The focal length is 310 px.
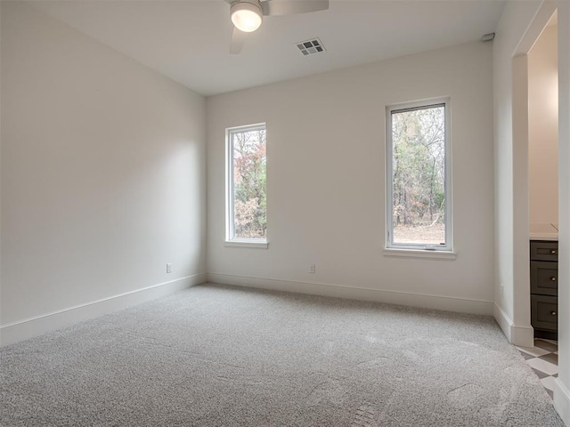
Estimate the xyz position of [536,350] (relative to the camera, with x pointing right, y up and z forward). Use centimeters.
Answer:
(200, -109, 245)

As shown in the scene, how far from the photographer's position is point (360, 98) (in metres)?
3.84

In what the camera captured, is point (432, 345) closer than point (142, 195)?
Yes

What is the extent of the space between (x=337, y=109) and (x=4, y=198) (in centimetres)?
354

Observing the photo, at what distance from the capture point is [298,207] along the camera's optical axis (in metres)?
4.23

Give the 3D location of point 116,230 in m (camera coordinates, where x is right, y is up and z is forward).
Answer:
(-1.93, -0.20, 3.53)

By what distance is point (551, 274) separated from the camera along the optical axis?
8.68 feet

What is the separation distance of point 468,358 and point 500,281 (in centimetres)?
112

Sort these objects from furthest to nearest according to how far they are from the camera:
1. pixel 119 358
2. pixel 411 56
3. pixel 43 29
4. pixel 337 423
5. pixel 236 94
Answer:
pixel 236 94, pixel 411 56, pixel 43 29, pixel 119 358, pixel 337 423

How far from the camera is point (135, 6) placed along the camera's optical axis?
2.73m

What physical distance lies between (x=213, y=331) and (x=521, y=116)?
10.7ft

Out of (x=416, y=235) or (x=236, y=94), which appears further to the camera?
(x=236, y=94)

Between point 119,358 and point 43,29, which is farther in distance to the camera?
point 43,29

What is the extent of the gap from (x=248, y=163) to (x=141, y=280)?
2.22 m

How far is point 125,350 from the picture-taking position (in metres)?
2.48

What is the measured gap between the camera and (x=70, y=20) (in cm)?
294

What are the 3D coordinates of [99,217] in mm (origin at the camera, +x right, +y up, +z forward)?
(-2012, -43, 3338)

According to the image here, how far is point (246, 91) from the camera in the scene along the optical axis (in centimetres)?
460

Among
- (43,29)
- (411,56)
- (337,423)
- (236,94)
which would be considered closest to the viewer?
(337,423)

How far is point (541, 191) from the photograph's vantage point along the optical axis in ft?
10.3

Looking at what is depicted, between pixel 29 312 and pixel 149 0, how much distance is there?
116 inches

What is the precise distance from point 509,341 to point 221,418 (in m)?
2.43

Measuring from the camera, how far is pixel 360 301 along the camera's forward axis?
3789 millimetres
